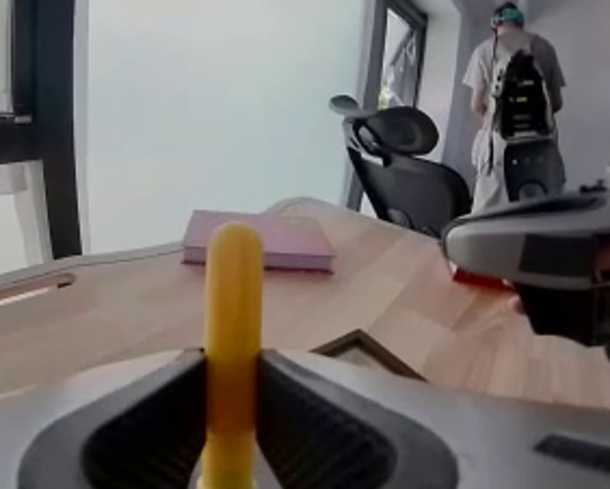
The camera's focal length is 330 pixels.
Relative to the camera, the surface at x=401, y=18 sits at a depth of 204.5 centimetres.
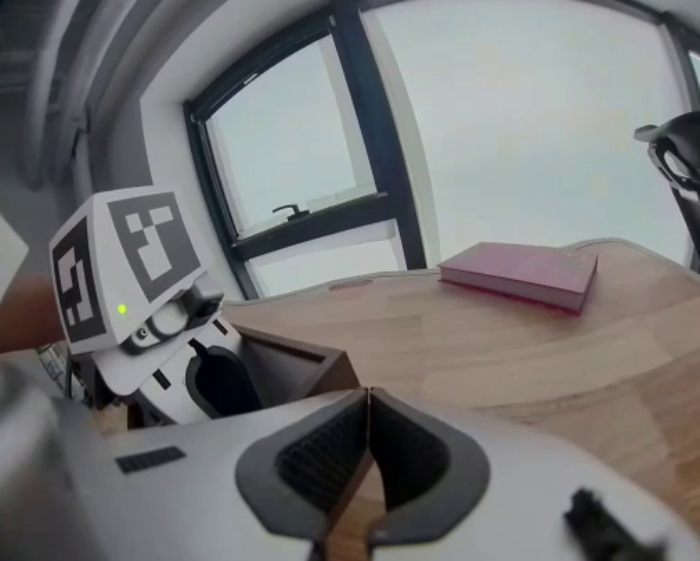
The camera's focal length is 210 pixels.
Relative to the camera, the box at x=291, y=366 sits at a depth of 13.7 centimetres.
